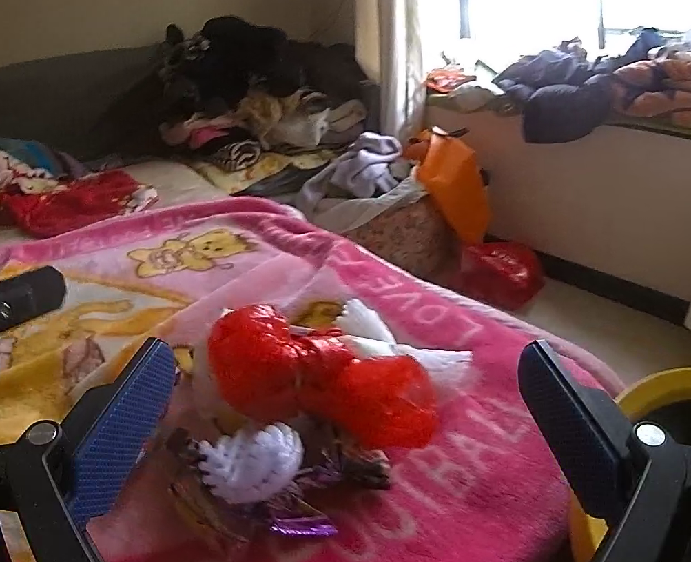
I wonder if the surface at (262, 536) is further away from the camera than the surface at (147, 385). Answer in JSON.
Answer:
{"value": true}
Let me check the distance from the surface at (189, 247) to the surface at (147, 385). (in centimetres) No need to be exact. Answer in JSON.
Answer:
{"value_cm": 64}
Depth to the surface at (189, 247), please. (in centimetres) No need to be exact. Answer in JSON.
Answer:
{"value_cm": 69}
Which is closer to the camera if you compare the surface at (153, 377) and the surface at (320, 477)? Answer in JSON.
Answer:
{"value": "surface at (153, 377)"}
What distance is there between the surface at (281, 112) and the surface at (153, 377)? (in centimetres) No need to be exact. Answer in JSON.
Answer:
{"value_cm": 177}
